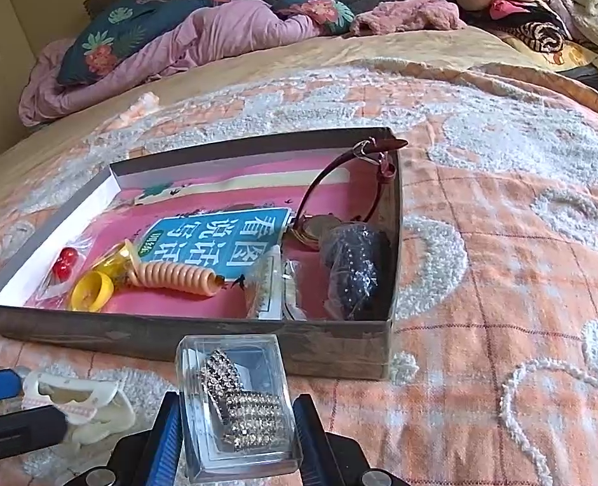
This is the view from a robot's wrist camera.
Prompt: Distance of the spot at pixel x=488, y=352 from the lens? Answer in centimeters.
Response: 16.9 centimeters

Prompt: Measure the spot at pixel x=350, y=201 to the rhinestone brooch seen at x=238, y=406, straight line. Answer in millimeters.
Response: 222 millimeters

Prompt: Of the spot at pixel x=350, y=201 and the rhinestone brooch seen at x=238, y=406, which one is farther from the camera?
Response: the spot at pixel x=350, y=201

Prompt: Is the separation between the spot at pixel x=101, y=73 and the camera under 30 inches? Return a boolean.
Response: false

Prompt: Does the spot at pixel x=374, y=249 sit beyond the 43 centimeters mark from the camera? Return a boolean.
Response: false

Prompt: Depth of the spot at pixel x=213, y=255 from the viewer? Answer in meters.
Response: 0.272 meters

